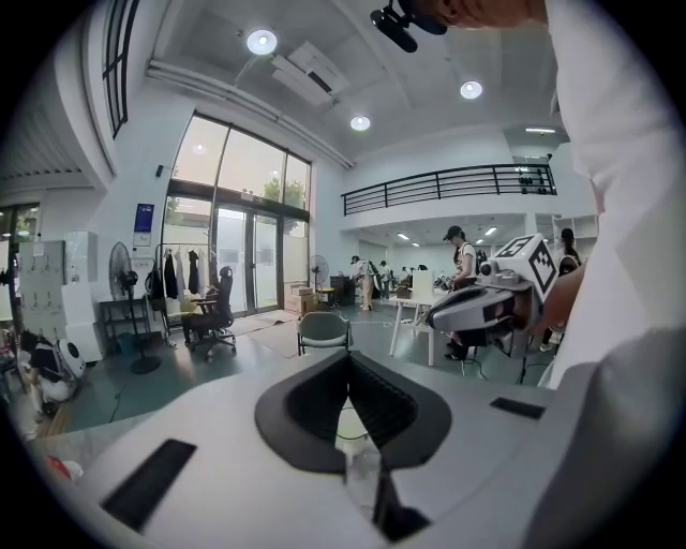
The point at (274,250) is at a depth of 374 cm.
The point at (259,351) has a depth from the camera of 188 cm.
Straight-line distance, the point at (303,181) to the point at (274,250): 235 cm.
